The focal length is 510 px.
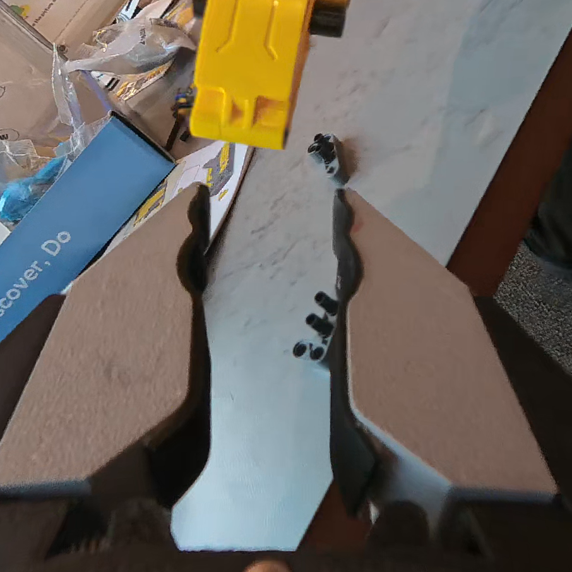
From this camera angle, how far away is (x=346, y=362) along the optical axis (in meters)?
0.082

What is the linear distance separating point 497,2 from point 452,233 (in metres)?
0.120

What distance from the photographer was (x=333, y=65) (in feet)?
0.921

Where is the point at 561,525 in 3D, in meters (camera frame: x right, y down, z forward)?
(0.032, 0.027, 0.063)

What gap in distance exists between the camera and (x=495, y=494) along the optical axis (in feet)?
0.217

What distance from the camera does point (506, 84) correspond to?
18.6 centimetres

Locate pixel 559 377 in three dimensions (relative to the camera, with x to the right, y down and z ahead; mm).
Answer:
(42, 13, 81)

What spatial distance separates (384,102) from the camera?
0.756ft

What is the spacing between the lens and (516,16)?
0.657 feet

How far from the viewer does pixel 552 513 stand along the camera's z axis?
64 mm

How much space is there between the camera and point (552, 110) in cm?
18.0
